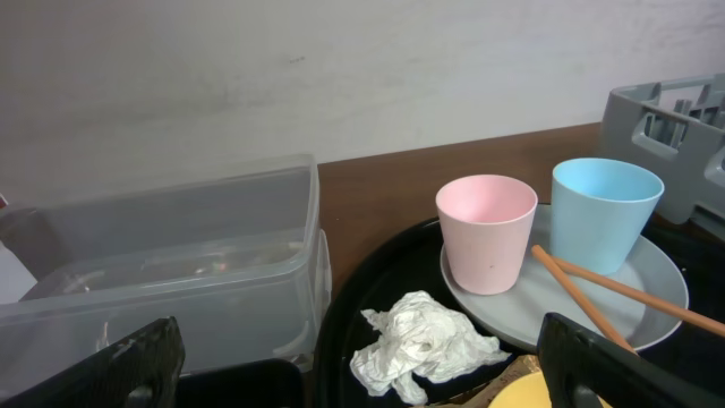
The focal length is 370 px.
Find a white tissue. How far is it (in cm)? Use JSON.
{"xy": [428, 345], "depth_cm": 24.3}
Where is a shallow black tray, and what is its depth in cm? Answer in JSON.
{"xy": [399, 271], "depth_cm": 36.1}
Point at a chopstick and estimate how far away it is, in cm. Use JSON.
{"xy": [574, 292], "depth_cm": 26.8}
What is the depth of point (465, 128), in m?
0.619
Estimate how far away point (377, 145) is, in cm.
61.7
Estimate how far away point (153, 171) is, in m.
0.598
